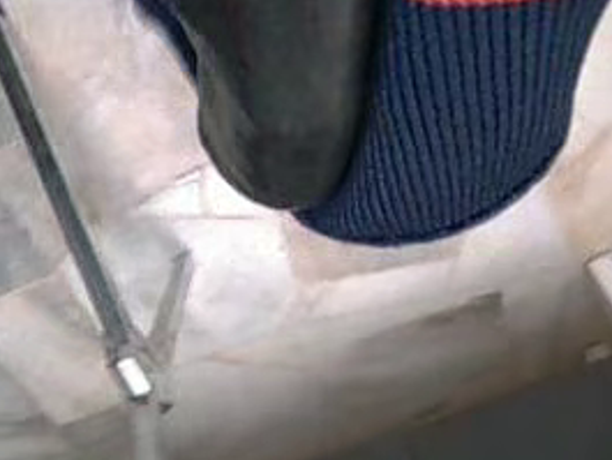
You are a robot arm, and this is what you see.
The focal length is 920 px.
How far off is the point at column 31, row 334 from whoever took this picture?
1.12 m
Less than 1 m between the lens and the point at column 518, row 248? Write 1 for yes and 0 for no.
0
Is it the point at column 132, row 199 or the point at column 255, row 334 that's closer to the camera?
the point at column 132, row 199
